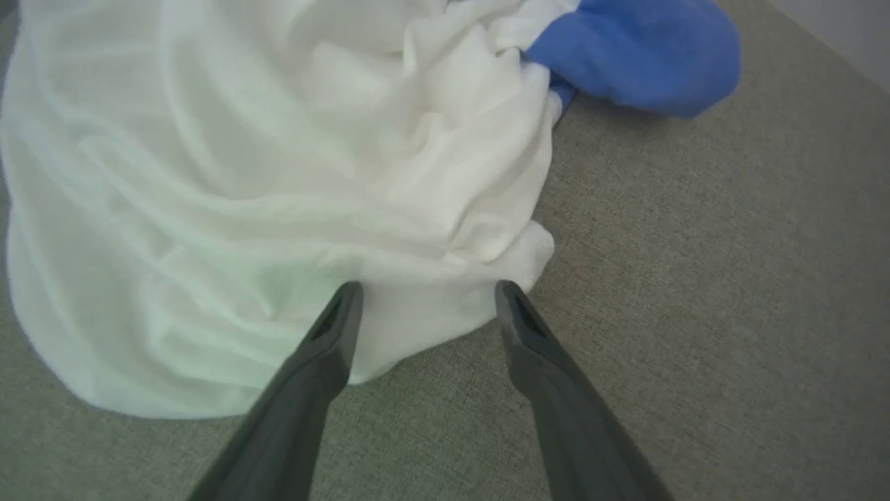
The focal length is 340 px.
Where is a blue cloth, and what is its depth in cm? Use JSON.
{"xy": [647, 53], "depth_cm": 13.4}
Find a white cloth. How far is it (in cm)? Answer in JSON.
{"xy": [270, 148], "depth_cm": 16.8}
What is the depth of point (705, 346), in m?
0.136
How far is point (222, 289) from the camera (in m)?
0.148
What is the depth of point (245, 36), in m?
0.160
